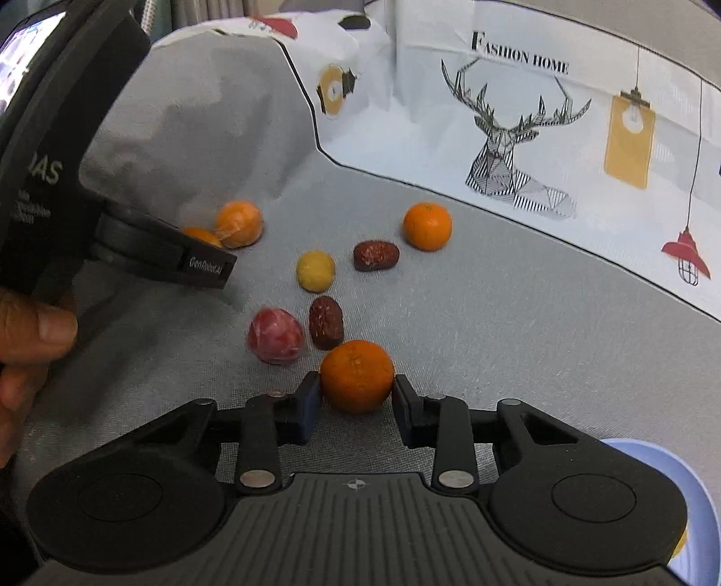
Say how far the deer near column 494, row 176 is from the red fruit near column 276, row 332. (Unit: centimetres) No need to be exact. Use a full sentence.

The straight-line distance between the deer near column 494, row 176 and the red fruit near column 276, row 332 is 28 centimetres.

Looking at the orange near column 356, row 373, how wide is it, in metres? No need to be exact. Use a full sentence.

The span of the orange near column 356, row 373 from edge to edge is 0.03 metres.

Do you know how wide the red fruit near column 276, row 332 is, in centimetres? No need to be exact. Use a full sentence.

A grasp on the red fruit near column 276, row 332 requires a jaw opening of about 3 centimetres.

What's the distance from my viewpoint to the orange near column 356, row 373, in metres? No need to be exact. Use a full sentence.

From where the picture was taken, the orange near column 356, row 373 is about 0.13 metres away.

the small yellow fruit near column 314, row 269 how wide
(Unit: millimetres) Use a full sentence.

The breadth of the small yellow fruit near column 314, row 269 is about 25 millimetres.

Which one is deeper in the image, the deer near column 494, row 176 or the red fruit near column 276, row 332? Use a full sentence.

Of the red fruit near column 276, row 332 and the deer near column 494, row 176, the more remote from the camera is the deer.

